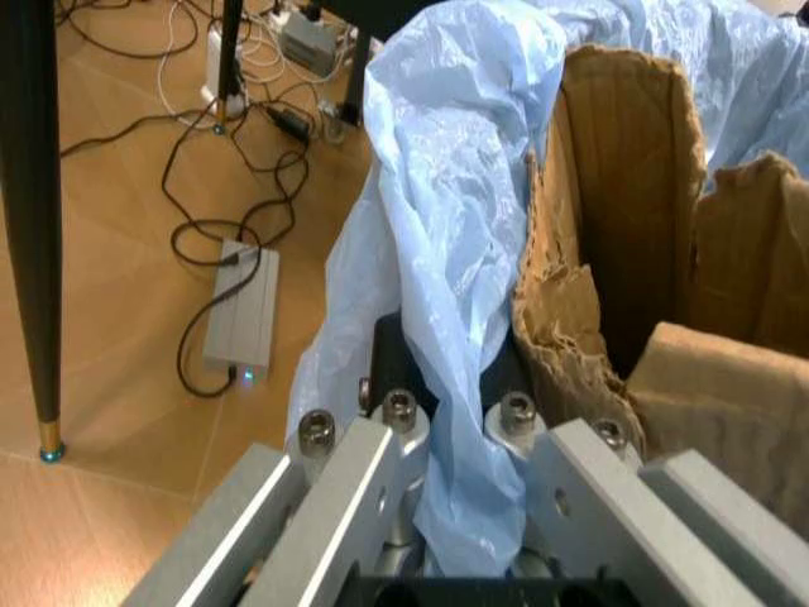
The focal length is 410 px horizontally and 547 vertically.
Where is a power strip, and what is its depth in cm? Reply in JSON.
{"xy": [240, 310], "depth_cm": 89.5}
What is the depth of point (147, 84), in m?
1.151
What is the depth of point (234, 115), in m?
1.214
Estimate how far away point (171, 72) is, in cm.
120.7
